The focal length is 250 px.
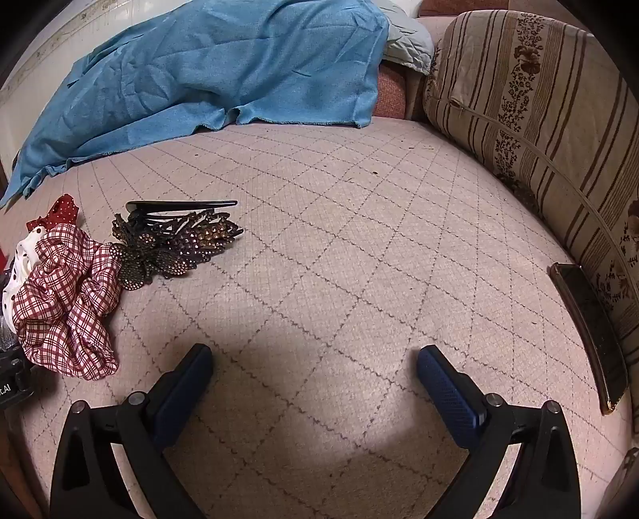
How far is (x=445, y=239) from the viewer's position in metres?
0.17

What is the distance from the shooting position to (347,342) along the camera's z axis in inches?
4.64

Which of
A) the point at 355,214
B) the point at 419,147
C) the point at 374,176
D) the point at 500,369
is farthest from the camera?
the point at 419,147

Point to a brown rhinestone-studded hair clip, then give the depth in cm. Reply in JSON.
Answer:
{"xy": [175, 243], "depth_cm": 12.7}

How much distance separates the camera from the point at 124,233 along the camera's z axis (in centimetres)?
12.1

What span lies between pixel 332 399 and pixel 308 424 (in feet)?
0.05

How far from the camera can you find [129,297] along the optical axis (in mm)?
125

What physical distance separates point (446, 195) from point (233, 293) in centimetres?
22.3

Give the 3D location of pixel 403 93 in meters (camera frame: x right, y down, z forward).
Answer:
(0.202, -0.416, 0.417)

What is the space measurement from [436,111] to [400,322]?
19.00 inches

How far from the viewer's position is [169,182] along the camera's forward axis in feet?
0.70

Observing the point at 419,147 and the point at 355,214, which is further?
the point at 419,147

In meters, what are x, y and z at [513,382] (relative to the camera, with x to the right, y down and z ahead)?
(0.116, 0.062, 0.098)

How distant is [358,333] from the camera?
0.12 metres

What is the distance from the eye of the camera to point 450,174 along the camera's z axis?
258 millimetres

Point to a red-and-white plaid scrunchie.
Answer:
(64,300)

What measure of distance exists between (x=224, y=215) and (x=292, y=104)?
1.120 ft

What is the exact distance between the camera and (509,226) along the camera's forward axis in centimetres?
19.9

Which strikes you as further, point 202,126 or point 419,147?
point 202,126
